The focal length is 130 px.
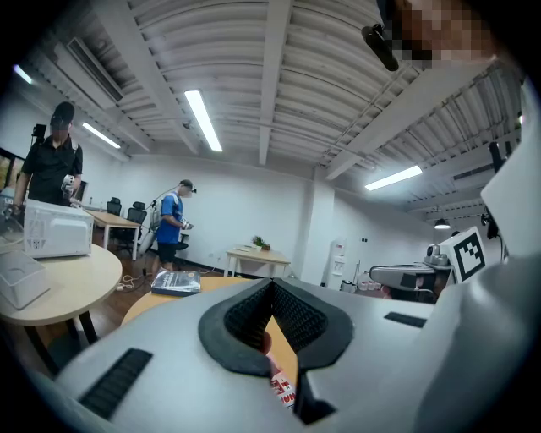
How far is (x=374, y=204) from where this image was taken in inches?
128.23

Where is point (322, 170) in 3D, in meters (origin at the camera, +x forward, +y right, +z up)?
(2.948, 1.270, 1.149)

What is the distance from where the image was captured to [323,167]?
2.957m

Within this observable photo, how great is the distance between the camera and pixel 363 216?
3190 mm

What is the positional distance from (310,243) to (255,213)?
141.1 cm

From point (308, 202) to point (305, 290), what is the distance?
314.5 centimetres

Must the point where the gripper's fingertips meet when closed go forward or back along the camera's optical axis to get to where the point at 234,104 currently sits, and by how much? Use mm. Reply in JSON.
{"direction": "forward", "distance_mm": 1510}

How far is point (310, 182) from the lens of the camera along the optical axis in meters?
3.121

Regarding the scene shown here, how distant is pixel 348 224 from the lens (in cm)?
313.3

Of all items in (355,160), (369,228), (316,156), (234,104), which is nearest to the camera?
(234,104)

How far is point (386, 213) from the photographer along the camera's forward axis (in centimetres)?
326.1

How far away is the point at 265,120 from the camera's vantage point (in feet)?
5.276

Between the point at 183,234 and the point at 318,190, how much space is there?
331.7 cm

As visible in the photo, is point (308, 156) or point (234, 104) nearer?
point (234, 104)

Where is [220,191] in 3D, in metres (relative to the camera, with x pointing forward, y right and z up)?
(2.877, -1.221, 0.592)

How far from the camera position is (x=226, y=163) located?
9.566 feet

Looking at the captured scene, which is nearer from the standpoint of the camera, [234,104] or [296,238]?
[234,104]

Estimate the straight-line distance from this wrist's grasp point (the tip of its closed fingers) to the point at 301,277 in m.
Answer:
2.893

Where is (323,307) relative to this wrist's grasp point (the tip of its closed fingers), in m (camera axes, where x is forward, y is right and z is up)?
(-0.050, 0.021, 0.002)

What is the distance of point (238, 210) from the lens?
288.7cm

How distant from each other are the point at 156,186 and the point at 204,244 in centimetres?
210.4

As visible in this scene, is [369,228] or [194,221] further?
[369,228]

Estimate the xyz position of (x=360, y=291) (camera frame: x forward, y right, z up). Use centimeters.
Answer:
(264.8, 232.9, -196.7)

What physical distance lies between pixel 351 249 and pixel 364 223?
0.873 m

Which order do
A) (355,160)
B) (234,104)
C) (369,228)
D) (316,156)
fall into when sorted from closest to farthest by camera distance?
(234,104) → (355,160) → (316,156) → (369,228)

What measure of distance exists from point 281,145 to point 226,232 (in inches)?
90.33

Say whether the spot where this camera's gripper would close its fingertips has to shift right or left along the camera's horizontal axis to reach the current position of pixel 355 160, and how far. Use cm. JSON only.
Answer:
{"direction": "right", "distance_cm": 149.2}
